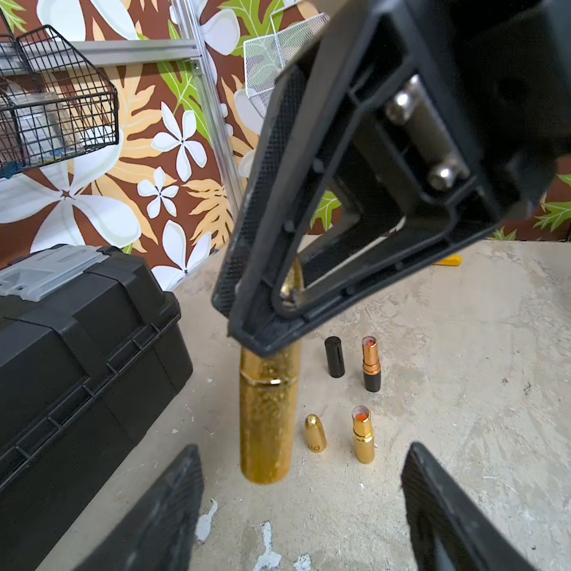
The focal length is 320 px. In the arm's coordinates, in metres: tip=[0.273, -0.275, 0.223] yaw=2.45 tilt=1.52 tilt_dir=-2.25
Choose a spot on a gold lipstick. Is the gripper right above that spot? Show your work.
Gold lipstick: at (267, 425)
Spot straight below the gripper: below the image
Gap right in the image ≈ -0.011 m
Gap up in the image ≈ 0.007 m
Image right, in the arm's axes = (cos(yaw), sin(yaw)) = (cos(2.45), sin(2.45)) = (-0.770, 0.638)
Image up, in the arm's axes = (-sin(yaw), cos(yaw)) = (-0.638, -0.770)
Move = gap right · image right + gap up · image up = -0.011 · (-0.770, 0.638) + 0.007 · (-0.638, -0.770) = (0.004, -0.012) m
Goal = tip + move = (0.273, -0.275) + (0.004, -0.012) = (0.277, -0.287) m
Distance to move = √(0.004² + (-0.012)²) = 0.013 m
Lined up (within 0.02 m)? 0.013 < 0.02, so yes
